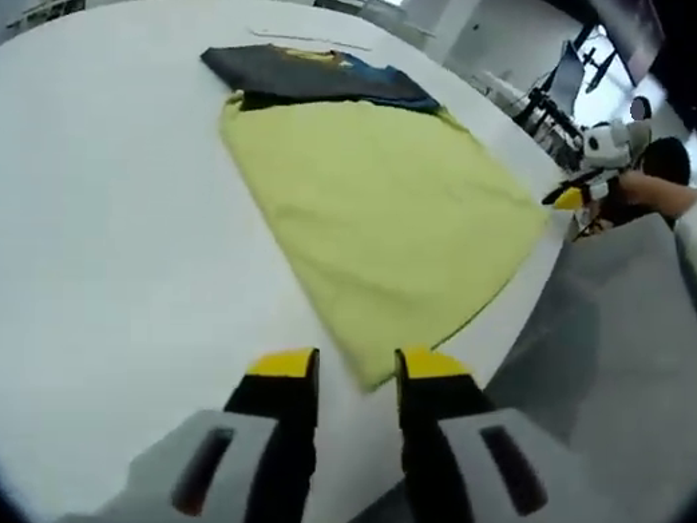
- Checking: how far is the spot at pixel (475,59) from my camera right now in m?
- 3.741 meters
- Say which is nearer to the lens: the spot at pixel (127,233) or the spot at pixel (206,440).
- the spot at pixel (206,440)
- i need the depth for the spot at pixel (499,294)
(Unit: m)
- 0.207 meters
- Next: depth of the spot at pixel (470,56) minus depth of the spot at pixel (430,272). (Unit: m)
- 3.588 meters
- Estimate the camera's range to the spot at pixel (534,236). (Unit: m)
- 0.292 meters
